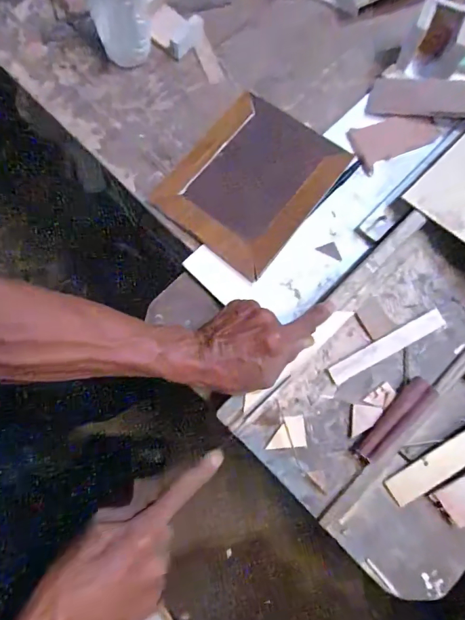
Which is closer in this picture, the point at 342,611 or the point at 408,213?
the point at 408,213

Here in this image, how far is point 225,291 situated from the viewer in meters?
0.450

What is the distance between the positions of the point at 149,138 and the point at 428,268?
14.22 inches

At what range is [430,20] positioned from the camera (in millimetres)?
465

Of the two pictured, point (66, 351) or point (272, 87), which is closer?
point (66, 351)

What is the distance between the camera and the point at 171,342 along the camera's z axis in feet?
1.122

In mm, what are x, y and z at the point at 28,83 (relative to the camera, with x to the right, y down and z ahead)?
(-249, -277, 488)

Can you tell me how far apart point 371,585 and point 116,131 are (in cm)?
123.2

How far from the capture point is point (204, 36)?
1.659 feet

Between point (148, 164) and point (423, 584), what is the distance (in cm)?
53.6

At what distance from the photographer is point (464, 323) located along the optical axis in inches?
17.13

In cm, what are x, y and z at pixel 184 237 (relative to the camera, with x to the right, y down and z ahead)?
(-5.5, -8.4, 46.1)

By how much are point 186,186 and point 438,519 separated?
44.7cm

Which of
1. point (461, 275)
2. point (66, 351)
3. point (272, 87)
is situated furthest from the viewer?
point (272, 87)

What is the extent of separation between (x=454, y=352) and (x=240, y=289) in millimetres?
240

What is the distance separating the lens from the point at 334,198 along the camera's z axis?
0.469m

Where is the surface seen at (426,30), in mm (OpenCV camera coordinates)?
(229, -330, 472)

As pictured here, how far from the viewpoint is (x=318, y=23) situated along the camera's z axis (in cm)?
53.2

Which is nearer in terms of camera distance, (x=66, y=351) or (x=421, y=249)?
(x=66, y=351)

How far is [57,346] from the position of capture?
28.0cm

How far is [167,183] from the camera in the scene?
468 mm

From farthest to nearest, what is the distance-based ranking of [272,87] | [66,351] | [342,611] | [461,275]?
[342,611], [272,87], [461,275], [66,351]

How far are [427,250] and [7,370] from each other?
1.400 ft
